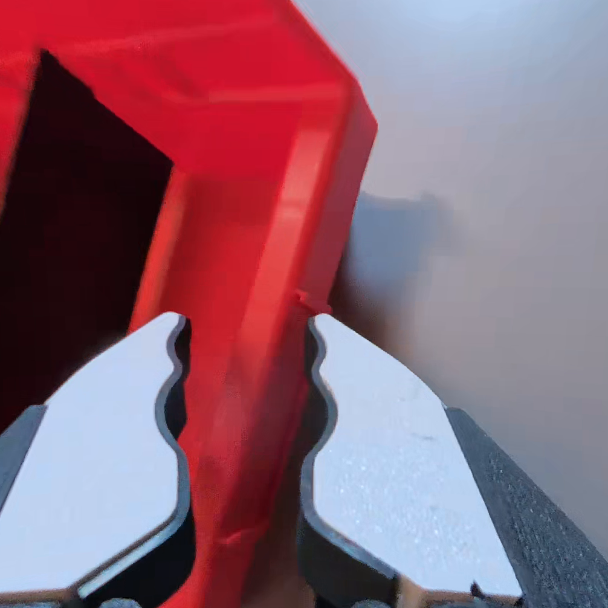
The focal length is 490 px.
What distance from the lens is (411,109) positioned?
198 millimetres

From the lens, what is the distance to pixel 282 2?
126 millimetres

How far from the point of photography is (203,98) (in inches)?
6.65

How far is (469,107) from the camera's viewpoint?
7.42 inches

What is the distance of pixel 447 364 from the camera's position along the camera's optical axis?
17.1 centimetres

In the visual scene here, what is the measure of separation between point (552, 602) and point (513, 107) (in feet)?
0.53

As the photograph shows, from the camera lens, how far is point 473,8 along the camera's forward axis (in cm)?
19.6

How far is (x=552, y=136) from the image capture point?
17.4 centimetres

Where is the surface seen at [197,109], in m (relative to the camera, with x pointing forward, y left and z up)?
(0.176, 0.039, 0.066)

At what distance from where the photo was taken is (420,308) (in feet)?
0.59

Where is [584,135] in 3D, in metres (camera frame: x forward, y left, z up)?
(0.170, -0.085, 0.050)

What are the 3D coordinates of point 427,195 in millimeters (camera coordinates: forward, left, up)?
(188, -42, 37)

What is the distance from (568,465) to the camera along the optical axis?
15.0 centimetres
